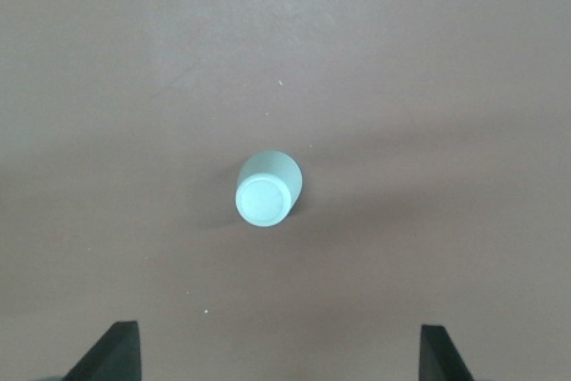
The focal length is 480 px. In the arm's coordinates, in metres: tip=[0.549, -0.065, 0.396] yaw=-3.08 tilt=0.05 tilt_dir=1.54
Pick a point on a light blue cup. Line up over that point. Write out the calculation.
Light blue cup: pixel (270, 176)
Spot straight below the gripper: (305, 156)
Error right in the picture ≈ -0.034 m
Error up in the picture ≈ -0.008 m
Picture right, in the arm's axes = (cos(yaw), sin(yaw)) = (cos(-3.08), sin(-3.08)) = (-0.998, -0.062)
Picture up, in the arm's axes = (-sin(yaw), cos(yaw)) = (0.062, -0.998)
Move = error right × picture right + error up × picture up = -0.034 × (-0.998, -0.062) + (-0.008) × (0.062, -0.998) = (0.033, 0.010) m
New position = tip + move = (0.549, -0.065) + (0.033, 0.010) = (0.582, -0.055) m
Length of the move = √(0.033² + 0.010²) = 0.034 m
Lined up before the move (within 0.02 m)? 0.034 ≥ 0.02, so no
